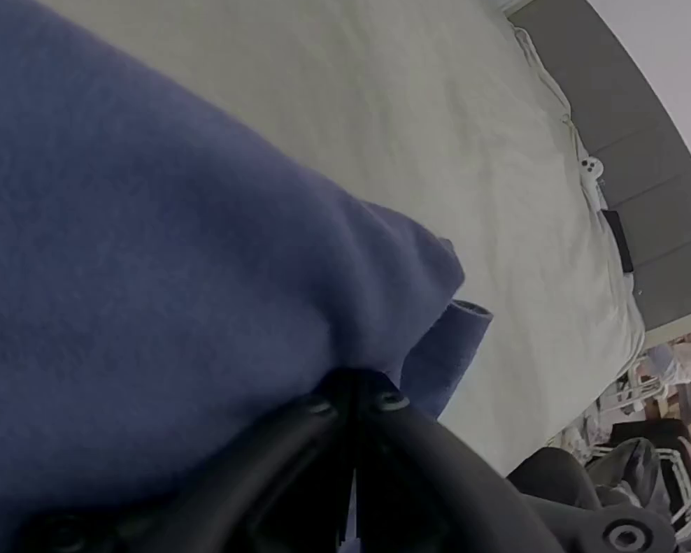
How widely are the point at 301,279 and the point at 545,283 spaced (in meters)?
0.34

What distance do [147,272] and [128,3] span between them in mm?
114

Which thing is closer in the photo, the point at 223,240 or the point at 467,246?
the point at 223,240

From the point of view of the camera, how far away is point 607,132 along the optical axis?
34.35 inches

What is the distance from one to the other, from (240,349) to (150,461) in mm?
33

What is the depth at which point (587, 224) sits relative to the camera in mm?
676

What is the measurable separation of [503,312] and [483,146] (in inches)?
6.69

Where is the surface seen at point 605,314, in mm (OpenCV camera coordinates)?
(405, 75, 542)

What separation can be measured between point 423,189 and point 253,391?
17.7 cm

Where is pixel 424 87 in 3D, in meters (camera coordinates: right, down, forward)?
(0.066, -0.152, 0.291)

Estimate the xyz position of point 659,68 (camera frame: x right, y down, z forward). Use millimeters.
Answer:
(1691, -1009, 1456)

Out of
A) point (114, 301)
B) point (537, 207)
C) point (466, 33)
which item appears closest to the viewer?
point (114, 301)

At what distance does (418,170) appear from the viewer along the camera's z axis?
23.5 cm

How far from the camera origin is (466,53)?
442 millimetres

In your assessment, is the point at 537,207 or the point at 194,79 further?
the point at 537,207

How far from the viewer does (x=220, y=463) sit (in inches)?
2.88

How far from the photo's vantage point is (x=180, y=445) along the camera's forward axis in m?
0.08

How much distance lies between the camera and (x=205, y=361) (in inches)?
3.33

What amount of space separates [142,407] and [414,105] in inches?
10.20

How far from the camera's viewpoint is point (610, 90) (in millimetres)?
869

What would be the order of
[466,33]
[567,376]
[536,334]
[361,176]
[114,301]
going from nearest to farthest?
[114,301] → [361,176] → [536,334] → [567,376] → [466,33]

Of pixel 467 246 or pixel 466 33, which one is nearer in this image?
pixel 467 246

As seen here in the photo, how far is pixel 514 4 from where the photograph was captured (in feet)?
3.63
